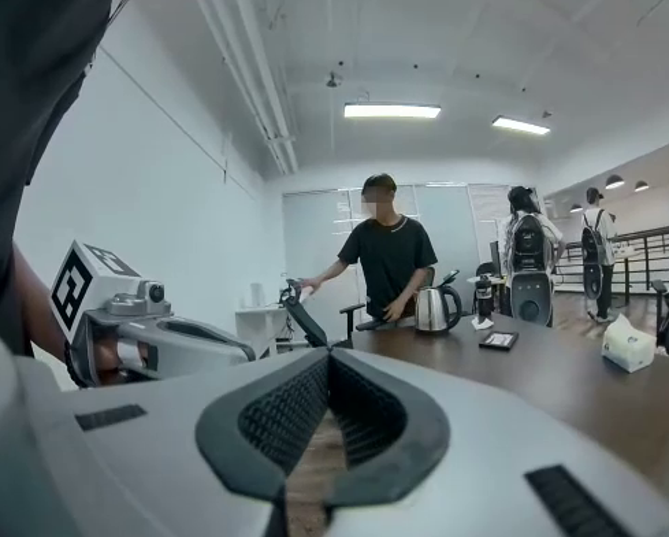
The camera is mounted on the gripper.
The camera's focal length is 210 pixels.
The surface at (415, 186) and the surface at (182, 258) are 3.4 m apart.
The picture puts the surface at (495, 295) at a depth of 2.8 m.
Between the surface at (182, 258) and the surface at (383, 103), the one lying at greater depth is the surface at (383, 103).
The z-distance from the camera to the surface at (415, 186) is 3.2 m.
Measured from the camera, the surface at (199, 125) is 1.3 m away.
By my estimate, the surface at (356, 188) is 3.2 m from the camera.
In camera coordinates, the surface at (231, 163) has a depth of 2.0 m.
